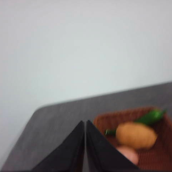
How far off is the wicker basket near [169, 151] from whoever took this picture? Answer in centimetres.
I'd say 38 centimetres.
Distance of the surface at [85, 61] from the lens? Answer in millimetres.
About 730 millimetres from the camera.
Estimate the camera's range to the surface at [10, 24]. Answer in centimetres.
Somewhere near 66 centimetres.
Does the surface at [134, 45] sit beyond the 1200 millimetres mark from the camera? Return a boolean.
false
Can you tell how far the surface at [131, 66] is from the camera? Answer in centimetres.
I'd say 75 centimetres.
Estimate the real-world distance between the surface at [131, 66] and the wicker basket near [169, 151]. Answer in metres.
Roughly 0.45 metres in a straight line.
